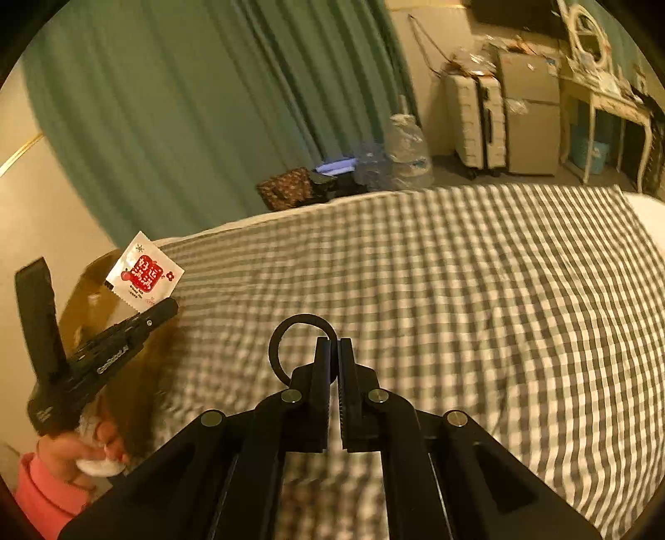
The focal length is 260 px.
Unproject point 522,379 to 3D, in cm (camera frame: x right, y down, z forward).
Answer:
(15.3, 8.4, 15.3)

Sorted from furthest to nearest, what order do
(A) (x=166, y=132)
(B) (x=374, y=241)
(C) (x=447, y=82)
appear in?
(C) (x=447, y=82) > (A) (x=166, y=132) > (B) (x=374, y=241)

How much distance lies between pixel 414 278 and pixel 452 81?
4.543ft

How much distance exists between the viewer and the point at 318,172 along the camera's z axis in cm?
183.4

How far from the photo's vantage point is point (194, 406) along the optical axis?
23.6cm

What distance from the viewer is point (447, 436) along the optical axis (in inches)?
2.39

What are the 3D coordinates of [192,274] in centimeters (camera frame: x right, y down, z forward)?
(-25.1, -0.3, 40.7)

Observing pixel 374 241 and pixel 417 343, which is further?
pixel 374 241

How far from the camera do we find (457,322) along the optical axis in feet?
0.690

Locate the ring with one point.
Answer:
(287,332)

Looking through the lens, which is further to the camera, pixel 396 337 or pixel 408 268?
pixel 408 268

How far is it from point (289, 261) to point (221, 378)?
174 mm

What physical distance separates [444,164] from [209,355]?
171.2 centimetres

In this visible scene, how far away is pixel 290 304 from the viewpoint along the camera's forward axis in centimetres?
29.4

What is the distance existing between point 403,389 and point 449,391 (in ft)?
0.128

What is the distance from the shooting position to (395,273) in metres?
0.269

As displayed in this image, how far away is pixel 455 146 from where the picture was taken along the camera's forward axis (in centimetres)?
141.0

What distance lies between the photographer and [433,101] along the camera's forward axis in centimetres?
131.0
